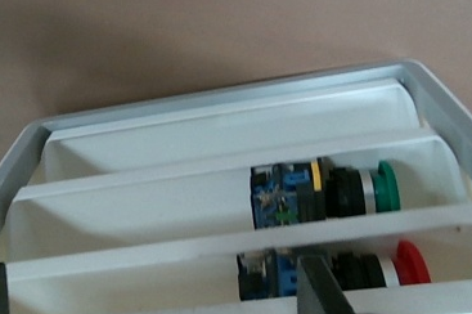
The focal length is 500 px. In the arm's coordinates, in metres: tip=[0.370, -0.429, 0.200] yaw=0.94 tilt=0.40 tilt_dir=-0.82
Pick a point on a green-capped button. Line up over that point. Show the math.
Green-capped button: pixel (324, 191)
Going straight down, the gripper lands at: (193, 37)
Offset right in the image: about 0.075 m
Offset up in the image: about -0.040 m
Image right, in the arm's axes = (cos(yaw), sin(yaw)) = (cos(0.94), sin(0.94)) = (0.590, 0.808)
Image up, in the arm's axes = (-sin(yaw), cos(yaw)) = (-0.808, 0.590)
Move = offset right * image right + offset up * image up = 0.075 * (0.590, 0.808) + (-0.040) * (-0.808, 0.590) = (0.077, 0.037) m
Target = tip + move = (0.370, -0.429) + (0.077, 0.037) = (0.447, -0.392) m
Length of the move = sqrt(0.077^2 + 0.037^2) = 0.085 m
Lined up before the move (within 0.02 m)? 0.085 >= 0.02, so no
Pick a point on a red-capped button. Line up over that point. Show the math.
Red-capped button: pixel (376, 267)
Going straight down, the gripper lands at: (193, 37)
Offset right in the image: about 0.085 m
Offset up in the image: about -0.032 m
Image right, in the arm's axes = (cos(yaw), sin(yaw)) = (cos(0.94), sin(0.94)) = (0.590, 0.808)
Image up, in the arm's axes = (-sin(yaw), cos(yaw)) = (-0.808, 0.590)
Move = offset right * image right + offset up * image up = 0.085 * (0.590, 0.808) + (-0.032) * (-0.808, 0.590) = (0.076, 0.050) m
Target = tip + move = (0.370, -0.429) + (0.076, 0.050) = (0.446, -0.379) m
Length of the move = sqrt(0.076^2 + 0.050^2) = 0.091 m
Lined up before the move (within 0.02 m)? 0.091 >= 0.02, so no
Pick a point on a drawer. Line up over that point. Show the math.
Drawer: pixel (28, 155)
Going straight down, the gripper lands at: (193, 37)
Offset right in the image: about -0.111 m
Offset up in the image: about -0.069 m
Image right, in the arm's axes = (cos(yaw), sin(yaw)) = (cos(0.94), sin(0.94)) = (0.590, 0.808)
Image up, in the arm's axes = (-sin(yaw), cos(yaw)) = (-0.808, 0.590)
Move = offset right * image right + offset up * image up = -0.111 * (0.590, 0.808) + (-0.069) * (-0.808, 0.590) = (-0.010, -0.130) m
Target = tip + move = (0.370, -0.429) + (-0.010, -0.130) = (0.360, -0.559) m
Length of the move = sqrt((-0.010)^2 + (-0.130)^2) = 0.130 m
Lined up before the move (within 0.02 m)? 0.130 >= 0.02, so no
